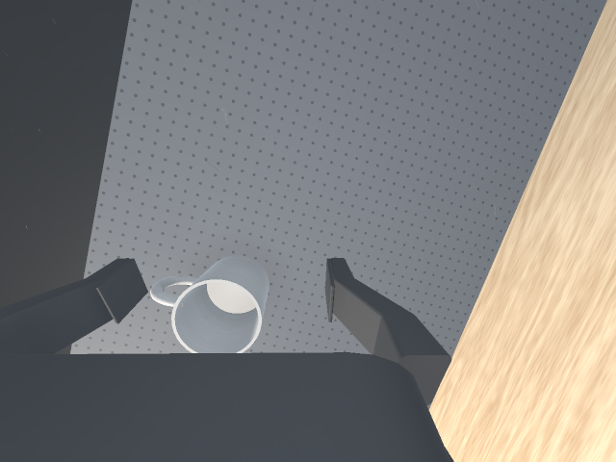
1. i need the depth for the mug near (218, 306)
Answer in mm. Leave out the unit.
285
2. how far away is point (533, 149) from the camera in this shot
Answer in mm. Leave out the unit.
293
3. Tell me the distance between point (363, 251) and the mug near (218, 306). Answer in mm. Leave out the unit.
208
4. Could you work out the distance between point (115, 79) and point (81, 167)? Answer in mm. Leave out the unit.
347
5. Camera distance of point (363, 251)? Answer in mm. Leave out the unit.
295
